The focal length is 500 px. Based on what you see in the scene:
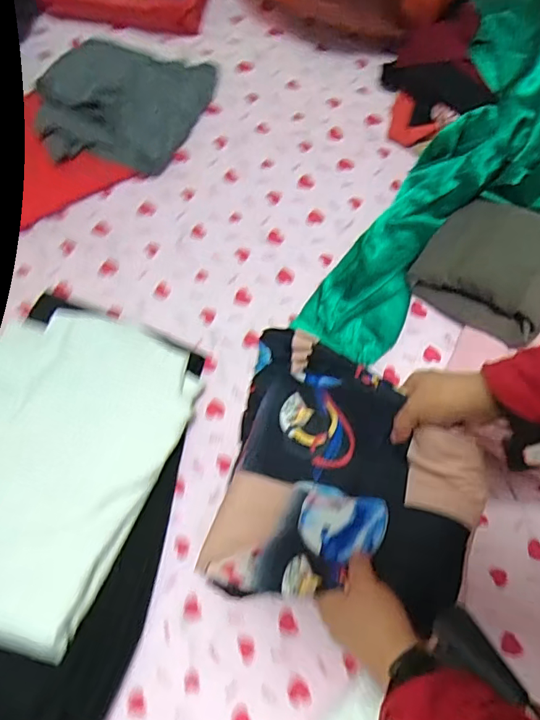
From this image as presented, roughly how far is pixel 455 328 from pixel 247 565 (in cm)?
37.7

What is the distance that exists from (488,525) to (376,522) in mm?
157

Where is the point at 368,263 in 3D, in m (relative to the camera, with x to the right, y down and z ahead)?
(0.126, -0.124, 0.637)

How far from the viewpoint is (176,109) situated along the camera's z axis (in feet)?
2.30

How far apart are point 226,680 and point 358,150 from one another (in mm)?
688

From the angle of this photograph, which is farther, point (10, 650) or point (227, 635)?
point (227, 635)

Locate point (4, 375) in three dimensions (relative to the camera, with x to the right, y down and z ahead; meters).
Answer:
(-0.308, 0.018, 0.576)

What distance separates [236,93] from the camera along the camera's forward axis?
742 millimetres

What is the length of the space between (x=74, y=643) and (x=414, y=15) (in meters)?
0.89

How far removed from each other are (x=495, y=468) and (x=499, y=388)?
20.4cm

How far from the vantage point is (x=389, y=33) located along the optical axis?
739 millimetres

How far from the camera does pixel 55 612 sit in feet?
1.55

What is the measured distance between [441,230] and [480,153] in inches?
3.93

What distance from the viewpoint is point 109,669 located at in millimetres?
489

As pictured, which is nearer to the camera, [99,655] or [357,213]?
[99,655]

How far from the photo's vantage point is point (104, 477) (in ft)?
1.76

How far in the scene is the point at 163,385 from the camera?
569 mm

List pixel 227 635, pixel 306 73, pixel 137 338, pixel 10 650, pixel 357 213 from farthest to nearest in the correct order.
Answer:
pixel 306 73
pixel 357 213
pixel 137 338
pixel 227 635
pixel 10 650

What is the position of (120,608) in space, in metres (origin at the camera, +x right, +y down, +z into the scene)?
(-0.152, 0.254, 0.506)

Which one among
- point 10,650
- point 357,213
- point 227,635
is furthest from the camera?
point 357,213

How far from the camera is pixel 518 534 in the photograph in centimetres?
53.5

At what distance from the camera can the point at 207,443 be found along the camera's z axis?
1.893 feet
